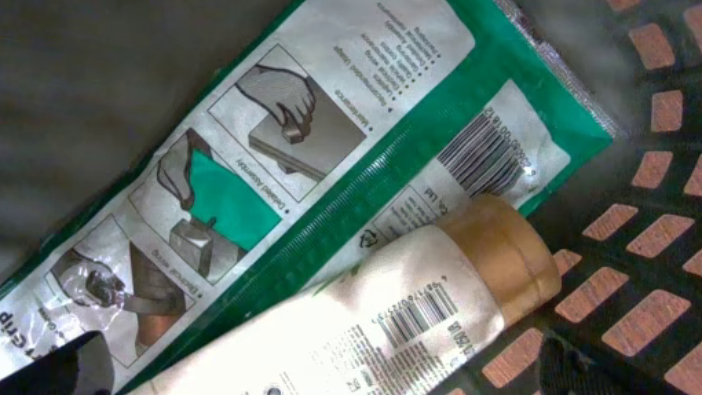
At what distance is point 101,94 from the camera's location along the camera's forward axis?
0.571 feet

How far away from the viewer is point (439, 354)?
140mm

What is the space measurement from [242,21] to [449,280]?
13.0 centimetres

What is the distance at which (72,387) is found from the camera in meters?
0.078

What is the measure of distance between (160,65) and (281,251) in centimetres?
9.0

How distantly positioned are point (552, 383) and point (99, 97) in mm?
181

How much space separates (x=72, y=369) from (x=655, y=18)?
21.4 centimetres

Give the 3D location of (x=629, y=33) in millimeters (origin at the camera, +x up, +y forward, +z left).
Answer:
(66, 184, -112)

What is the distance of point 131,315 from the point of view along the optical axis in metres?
0.178

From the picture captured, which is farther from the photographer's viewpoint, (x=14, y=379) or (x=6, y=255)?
(x=6, y=255)

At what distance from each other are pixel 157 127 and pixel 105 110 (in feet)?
0.069

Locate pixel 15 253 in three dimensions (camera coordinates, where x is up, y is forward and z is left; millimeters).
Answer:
(-24, 179, 140)

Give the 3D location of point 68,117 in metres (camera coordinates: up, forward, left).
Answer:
(0.032, 0.172, 0.114)

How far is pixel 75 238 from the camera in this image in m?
0.176

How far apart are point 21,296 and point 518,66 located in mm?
225

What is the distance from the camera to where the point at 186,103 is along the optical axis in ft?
0.612

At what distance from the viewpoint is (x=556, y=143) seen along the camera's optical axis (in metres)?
0.196

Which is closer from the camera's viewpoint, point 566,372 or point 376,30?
point 566,372

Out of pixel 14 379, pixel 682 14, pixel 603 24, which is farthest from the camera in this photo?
pixel 603 24

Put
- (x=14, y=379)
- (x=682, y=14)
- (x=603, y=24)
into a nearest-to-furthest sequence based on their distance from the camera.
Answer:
(x=14, y=379) → (x=682, y=14) → (x=603, y=24)

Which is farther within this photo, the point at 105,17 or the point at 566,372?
the point at 105,17

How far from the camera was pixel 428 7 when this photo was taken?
180 mm

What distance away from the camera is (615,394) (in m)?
0.073
